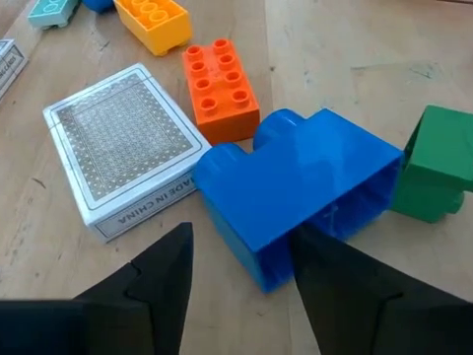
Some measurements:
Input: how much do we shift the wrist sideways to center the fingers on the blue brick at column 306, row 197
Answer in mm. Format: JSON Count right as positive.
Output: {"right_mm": 23}
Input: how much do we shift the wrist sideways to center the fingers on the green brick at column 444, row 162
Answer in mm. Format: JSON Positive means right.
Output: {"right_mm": 72}
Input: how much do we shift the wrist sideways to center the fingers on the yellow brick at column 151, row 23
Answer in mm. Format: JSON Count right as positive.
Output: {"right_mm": -53}
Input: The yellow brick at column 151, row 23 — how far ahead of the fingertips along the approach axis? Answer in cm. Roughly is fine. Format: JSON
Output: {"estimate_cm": 16}
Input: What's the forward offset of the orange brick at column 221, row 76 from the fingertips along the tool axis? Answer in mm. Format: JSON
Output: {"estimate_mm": 86}
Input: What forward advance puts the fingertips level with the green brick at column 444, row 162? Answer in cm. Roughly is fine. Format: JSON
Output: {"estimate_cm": 1}
